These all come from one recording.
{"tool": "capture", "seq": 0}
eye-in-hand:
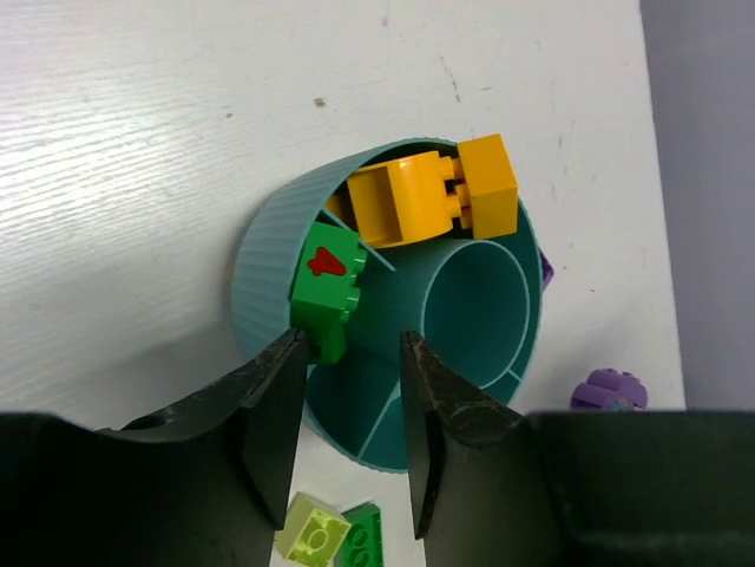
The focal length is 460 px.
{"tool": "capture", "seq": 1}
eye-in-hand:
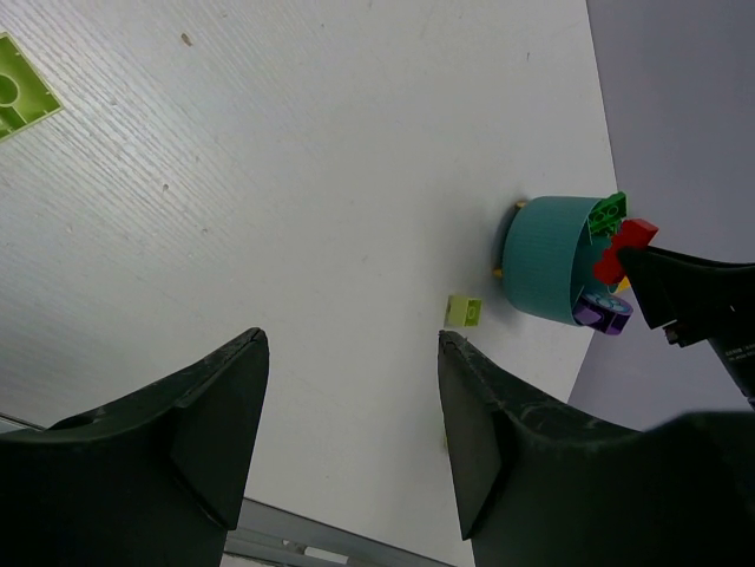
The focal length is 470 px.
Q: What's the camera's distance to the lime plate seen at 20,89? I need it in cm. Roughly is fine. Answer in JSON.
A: {"estimate_cm": 19}
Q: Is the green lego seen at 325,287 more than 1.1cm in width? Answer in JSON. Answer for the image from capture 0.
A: {"estimate": true}
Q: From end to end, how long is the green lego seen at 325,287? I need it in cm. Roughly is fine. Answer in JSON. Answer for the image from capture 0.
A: {"estimate_cm": 5}
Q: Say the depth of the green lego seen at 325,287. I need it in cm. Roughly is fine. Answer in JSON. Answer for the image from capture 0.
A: {"estimate_cm": 16}
